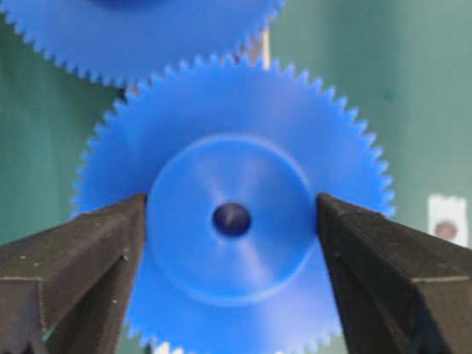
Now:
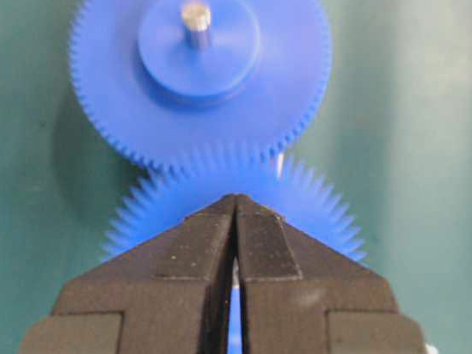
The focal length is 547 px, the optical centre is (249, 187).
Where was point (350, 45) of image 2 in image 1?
out of view
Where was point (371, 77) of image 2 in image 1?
out of view
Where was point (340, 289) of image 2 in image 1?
on the gripper
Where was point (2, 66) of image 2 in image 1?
out of view
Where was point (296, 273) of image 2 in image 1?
on the gripper
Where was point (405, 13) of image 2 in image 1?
out of view
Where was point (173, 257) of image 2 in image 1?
on the gripper
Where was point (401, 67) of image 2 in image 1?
out of view
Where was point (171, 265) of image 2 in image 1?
on the gripper
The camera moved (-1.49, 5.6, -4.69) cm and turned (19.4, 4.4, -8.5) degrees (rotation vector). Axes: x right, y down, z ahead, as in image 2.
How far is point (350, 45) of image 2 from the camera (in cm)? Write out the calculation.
Match in image 1: out of view, so can't triangulate
Depth by eye ≈ 30.3 cm
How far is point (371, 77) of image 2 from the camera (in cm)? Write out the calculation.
Match in image 1: out of view, so can't triangulate
Depth by eye ≈ 30.0 cm
